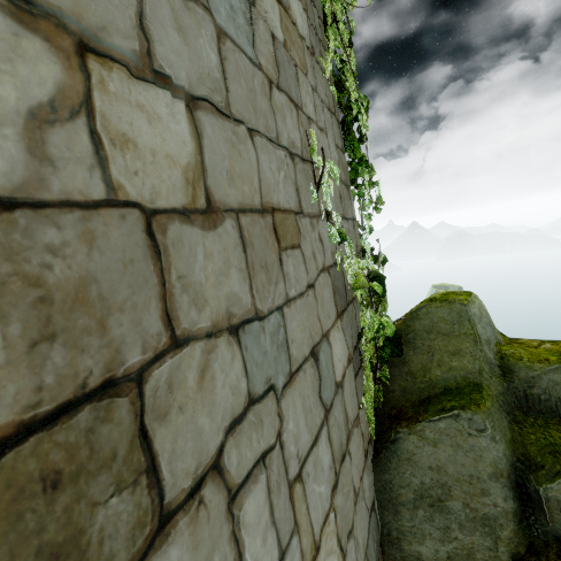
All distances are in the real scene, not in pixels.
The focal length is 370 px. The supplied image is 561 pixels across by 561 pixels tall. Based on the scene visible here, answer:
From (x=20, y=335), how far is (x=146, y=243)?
1.17ft

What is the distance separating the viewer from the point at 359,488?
2.46 m

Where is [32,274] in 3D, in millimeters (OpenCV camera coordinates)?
(-406, -11, 592)

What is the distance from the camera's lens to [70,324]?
648 mm

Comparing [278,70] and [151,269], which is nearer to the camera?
[151,269]

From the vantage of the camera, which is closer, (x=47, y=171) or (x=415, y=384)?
(x=47, y=171)

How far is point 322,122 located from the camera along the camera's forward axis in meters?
3.02

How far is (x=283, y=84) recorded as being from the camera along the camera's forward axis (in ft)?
6.92

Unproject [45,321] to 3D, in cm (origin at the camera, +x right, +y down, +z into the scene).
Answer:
(-39, 7, 61)

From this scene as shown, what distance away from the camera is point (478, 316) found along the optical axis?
3.09 metres

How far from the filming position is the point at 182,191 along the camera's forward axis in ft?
3.33

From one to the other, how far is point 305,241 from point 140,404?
1448 millimetres

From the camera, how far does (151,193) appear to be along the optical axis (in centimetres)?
90

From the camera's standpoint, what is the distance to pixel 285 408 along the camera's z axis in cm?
149

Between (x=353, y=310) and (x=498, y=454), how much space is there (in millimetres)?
1380

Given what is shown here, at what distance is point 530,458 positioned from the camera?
2609mm

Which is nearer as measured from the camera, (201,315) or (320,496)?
(201,315)

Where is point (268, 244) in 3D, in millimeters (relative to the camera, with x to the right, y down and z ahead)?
(-54, -157, 1552)

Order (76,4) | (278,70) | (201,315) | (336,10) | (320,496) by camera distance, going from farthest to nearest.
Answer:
(336,10) > (278,70) > (320,496) > (201,315) > (76,4)

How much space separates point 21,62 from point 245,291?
858 mm

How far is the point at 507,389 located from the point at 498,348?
326 millimetres

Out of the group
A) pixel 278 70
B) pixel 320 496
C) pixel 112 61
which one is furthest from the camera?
pixel 278 70

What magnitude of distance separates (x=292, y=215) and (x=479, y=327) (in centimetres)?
204
